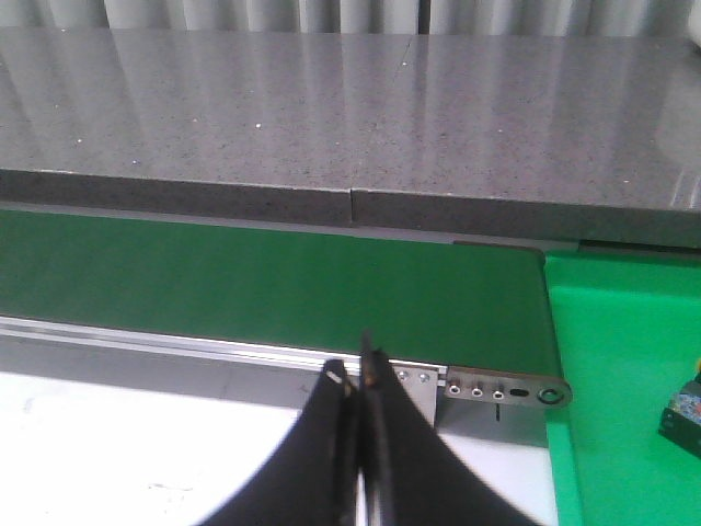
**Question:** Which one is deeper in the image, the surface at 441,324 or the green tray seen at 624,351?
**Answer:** The green tray seen at 624,351

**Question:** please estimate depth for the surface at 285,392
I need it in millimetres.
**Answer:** 447 mm

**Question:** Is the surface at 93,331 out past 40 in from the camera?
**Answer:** No

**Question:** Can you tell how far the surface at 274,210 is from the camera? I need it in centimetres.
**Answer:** 55.6 cm

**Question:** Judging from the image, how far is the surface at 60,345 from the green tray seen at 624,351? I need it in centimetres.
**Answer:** 46.6 cm

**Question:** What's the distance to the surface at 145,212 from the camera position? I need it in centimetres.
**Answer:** 58.8 cm

